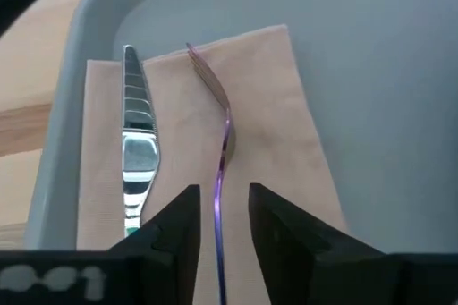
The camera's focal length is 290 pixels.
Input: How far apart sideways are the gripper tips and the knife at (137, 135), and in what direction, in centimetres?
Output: 4.4 cm left
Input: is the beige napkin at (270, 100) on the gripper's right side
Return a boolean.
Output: True
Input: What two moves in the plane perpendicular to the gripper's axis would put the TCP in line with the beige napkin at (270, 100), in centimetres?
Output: 2.5 cm right, 2.7 cm up
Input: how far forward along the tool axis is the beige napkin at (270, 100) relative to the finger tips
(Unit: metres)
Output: 0.051 m
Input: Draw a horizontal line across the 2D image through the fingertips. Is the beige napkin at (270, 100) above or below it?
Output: Above
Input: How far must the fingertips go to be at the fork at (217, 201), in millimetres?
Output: 24 mm
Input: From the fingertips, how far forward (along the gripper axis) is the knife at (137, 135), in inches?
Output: 1.9 in
